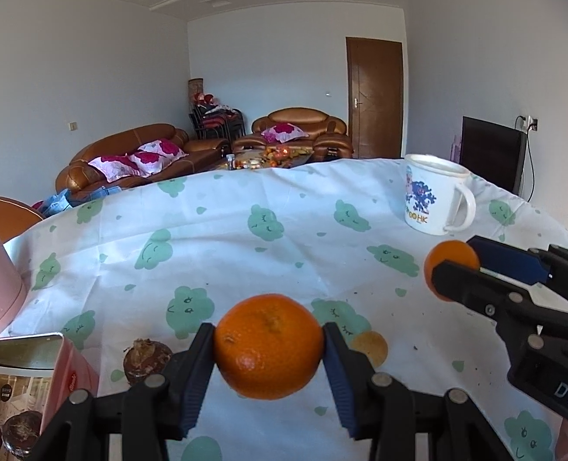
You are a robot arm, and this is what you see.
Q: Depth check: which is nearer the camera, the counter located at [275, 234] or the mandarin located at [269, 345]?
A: the mandarin
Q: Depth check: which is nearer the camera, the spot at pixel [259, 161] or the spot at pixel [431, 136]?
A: the spot at pixel [259, 161]
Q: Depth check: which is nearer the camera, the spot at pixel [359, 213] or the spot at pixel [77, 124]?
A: the spot at pixel [359, 213]
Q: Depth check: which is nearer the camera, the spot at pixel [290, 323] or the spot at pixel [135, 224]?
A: the spot at pixel [290, 323]
